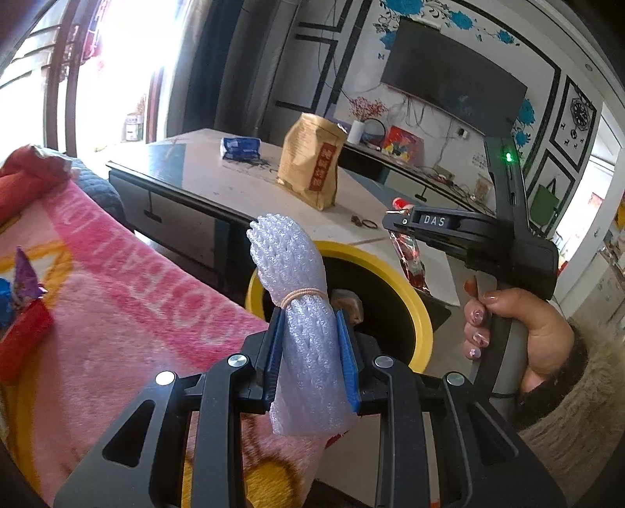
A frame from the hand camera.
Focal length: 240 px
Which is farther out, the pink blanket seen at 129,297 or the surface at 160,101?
surface at 160,101

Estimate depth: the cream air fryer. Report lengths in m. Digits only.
no cream air fryer in this image

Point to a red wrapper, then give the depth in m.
410,262, 0.213 meters

